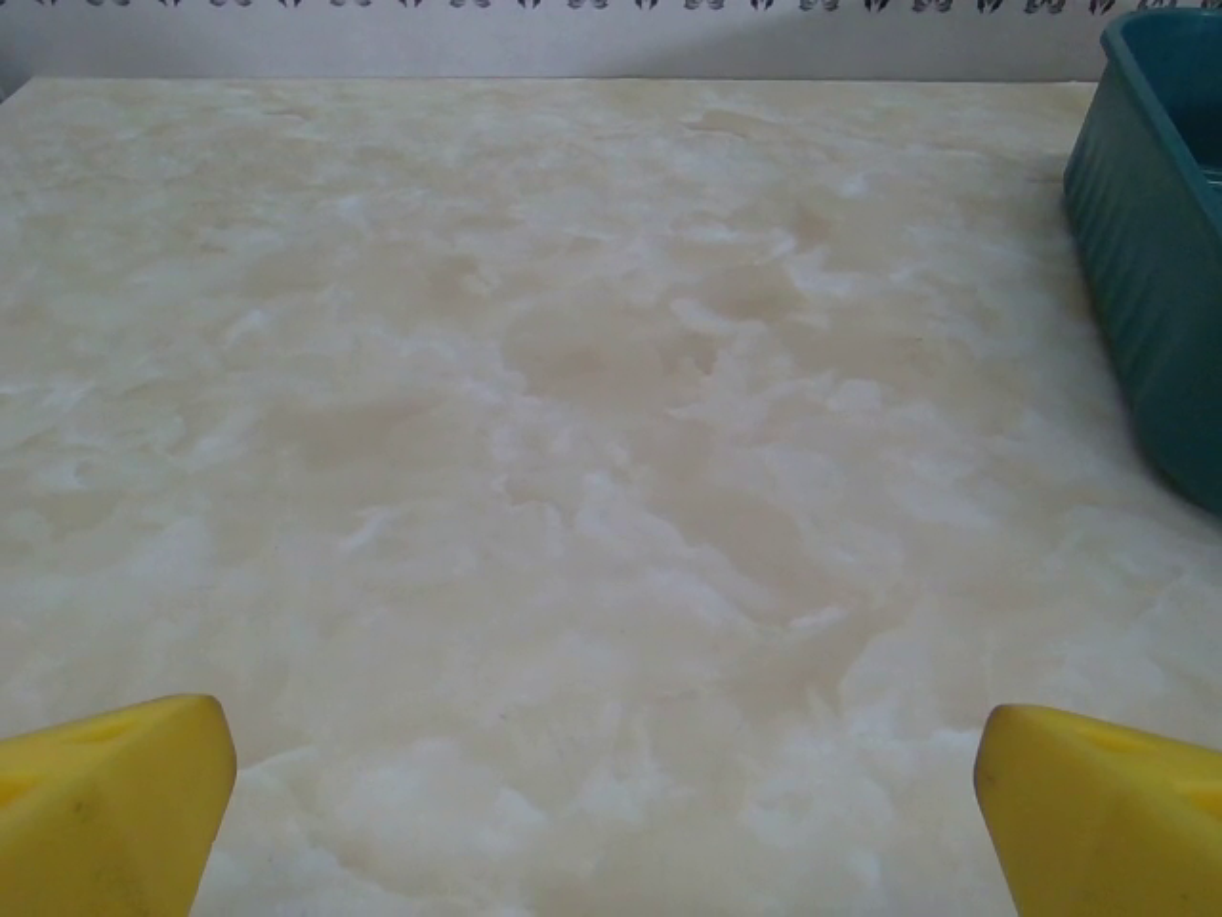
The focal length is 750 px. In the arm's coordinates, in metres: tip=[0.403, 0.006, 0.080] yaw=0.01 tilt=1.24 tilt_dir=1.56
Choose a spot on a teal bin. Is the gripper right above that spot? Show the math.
Teal bin: pixel (1165, 287)
Spot straight below the gripper: (587, 895)
Offset right in the picture: about 0.160 m
Offset up in the picture: about 0.143 m
Picture right, in the arm's axes = (cos(yaw), sin(yaw)) = (cos(0.01), sin(0.01)) = (1.000, 0.010)
Picture up, in the arm's axes = (-sin(yaw), cos(yaw)) = (-0.010, 1.000)
Move = offset right * picture right + offset up * picture up = 0.160 * (1.000, 0.010) + 0.143 * (-0.010, 1.000) = (0.159, 0.145) m
New position = tip + move = (0.403, 0.006) + (0.159, 0.145) = (0.562, 0.151) m
Length of the move = sqrt(0.159^2 + 0.145^2) = 0.215 m
Lined up (within 0.02 m)? 0.215 >= 0.02, so no
